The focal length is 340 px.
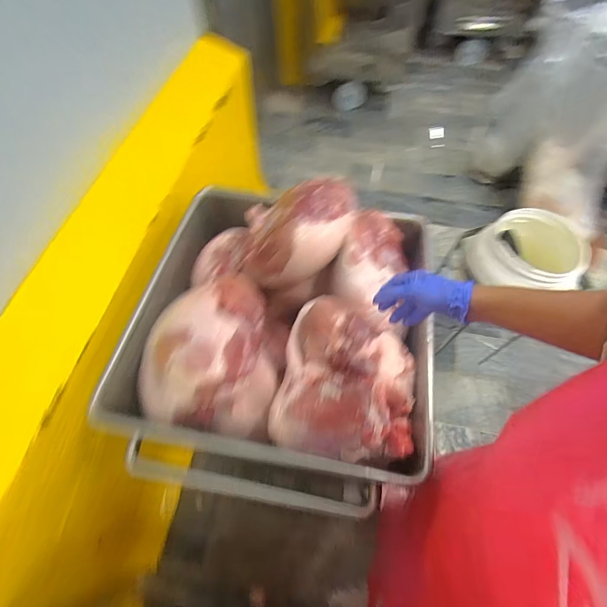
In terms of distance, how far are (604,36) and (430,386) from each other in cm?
151.5

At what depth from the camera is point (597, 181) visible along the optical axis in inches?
58.80

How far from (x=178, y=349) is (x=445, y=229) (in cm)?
156.7

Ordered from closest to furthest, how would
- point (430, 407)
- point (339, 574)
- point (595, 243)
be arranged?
point (430, 407), point (339, 574), point (595, 243)

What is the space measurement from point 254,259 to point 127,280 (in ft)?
1.529

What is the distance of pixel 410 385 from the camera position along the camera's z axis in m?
0.697

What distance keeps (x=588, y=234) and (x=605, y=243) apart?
236 millimetres

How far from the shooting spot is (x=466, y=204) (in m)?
1.891

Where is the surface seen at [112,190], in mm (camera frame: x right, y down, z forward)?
(-971, -574, 1717)

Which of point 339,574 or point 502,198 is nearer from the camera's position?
point 339,574

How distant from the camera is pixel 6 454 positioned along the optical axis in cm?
121.1

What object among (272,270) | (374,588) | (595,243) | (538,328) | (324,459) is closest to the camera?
(538,328)

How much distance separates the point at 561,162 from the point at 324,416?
1828mm

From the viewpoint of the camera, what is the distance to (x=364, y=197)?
184.6 centimetres

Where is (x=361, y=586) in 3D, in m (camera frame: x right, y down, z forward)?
(0.187, 0.910, 1.086)

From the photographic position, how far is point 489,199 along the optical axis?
187.8cm

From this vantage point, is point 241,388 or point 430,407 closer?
point 241,388

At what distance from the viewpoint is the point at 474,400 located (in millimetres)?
1348

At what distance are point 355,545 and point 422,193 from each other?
1.713 metres

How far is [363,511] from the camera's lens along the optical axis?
0.612 m

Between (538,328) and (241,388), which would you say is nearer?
(538,328)

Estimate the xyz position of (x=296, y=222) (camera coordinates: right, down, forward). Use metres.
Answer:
(-0.014, -0.171, 0.710)

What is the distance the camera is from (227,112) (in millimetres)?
1582
